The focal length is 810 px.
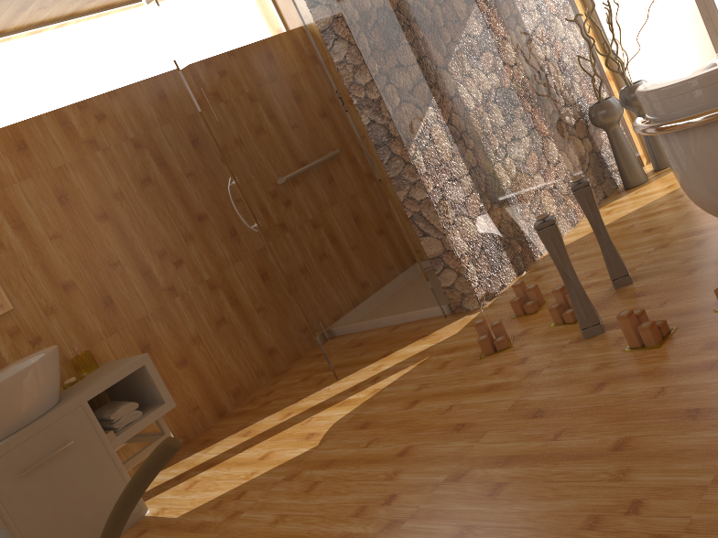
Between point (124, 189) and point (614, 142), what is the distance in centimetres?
278

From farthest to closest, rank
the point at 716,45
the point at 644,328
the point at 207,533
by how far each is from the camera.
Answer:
the point at 716,45
the point at 207,533
the point at 644,328

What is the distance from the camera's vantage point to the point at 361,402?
3452 millimetres

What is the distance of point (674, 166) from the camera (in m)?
3.14

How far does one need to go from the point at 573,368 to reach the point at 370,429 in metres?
0.82

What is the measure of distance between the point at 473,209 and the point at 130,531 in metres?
2.09

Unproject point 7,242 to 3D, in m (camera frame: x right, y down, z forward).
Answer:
(-1.59, -0.12, 3.72)

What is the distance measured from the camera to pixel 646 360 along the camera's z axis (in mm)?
2549

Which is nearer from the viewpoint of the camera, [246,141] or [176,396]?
[176,396]

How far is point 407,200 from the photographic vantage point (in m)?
3.85

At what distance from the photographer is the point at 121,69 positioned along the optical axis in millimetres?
4414

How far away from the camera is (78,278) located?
154 inches

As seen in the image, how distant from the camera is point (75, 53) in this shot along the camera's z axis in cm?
426

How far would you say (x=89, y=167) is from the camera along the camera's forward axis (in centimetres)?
403

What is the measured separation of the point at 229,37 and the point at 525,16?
1774 mm

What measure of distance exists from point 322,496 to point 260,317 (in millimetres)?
1907

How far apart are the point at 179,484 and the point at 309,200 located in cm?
197

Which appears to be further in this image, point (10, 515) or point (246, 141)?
point (246, 141)

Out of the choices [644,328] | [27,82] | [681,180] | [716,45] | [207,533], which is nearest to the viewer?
[644,328]

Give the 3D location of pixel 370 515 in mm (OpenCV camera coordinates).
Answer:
(35, 738, 2450)

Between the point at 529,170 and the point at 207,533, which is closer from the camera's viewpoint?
the point at 207,533

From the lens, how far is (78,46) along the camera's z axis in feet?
14.0

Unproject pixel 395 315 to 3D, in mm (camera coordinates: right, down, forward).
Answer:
(194, 247, 4352)
